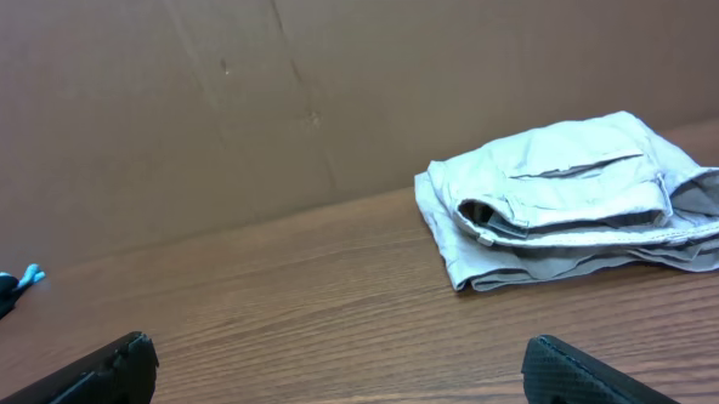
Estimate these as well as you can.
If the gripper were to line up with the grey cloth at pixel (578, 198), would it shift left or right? Right
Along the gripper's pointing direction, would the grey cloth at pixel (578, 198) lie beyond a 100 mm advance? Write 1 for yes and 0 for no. 1
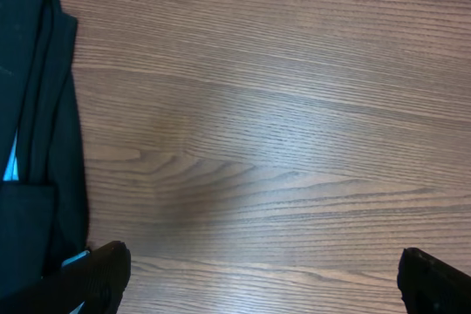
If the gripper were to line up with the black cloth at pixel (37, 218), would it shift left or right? Left
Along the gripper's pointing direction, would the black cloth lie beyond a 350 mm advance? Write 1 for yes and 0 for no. 0
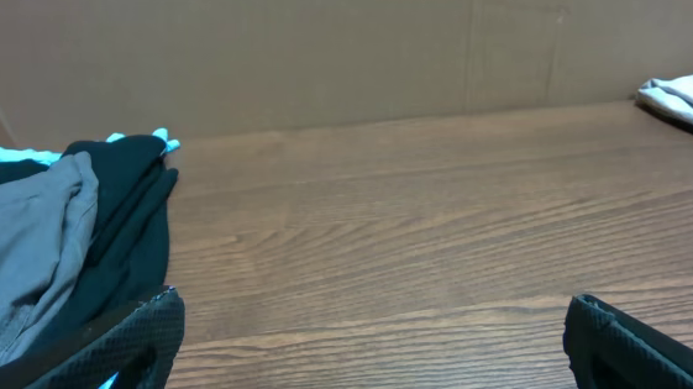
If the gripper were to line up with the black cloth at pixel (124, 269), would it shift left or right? Left
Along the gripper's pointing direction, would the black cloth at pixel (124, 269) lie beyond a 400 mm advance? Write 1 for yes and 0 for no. 0
